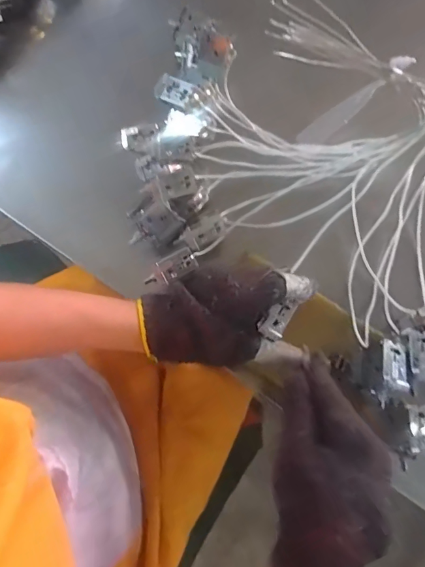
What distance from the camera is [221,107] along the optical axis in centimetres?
44.1

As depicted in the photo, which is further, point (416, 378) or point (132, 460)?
point (132, 460)

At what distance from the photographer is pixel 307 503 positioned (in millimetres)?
260

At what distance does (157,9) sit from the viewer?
0.642 meters

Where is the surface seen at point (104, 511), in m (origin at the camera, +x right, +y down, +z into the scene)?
(-0.092, 0.190, 0.362)

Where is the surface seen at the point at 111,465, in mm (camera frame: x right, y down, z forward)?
(-91, 161, 382)

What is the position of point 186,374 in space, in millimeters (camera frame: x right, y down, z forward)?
(-33, 112, 526)

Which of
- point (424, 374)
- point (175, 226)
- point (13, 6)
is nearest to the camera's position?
point (424, 374)

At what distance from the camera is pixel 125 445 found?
420 mm

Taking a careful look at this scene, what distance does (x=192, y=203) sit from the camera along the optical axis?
0.413 metres

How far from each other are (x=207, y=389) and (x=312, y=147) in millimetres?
317

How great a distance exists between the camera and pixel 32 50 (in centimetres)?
50.6

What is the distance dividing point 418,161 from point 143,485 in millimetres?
434

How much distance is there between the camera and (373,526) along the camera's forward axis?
0.876ft

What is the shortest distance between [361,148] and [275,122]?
183mm

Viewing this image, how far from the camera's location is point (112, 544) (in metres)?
0.366

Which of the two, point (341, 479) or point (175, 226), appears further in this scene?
point (175, 226)

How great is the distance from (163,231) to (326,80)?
313 mm

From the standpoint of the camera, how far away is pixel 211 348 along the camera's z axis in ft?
1.113

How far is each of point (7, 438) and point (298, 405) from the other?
0.192 m

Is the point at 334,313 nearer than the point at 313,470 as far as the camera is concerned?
No

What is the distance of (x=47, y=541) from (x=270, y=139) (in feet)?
1.331

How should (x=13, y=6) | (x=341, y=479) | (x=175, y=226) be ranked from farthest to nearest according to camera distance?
(x=13, y=6) > (x=175, y=226) > (x=341, y=479)
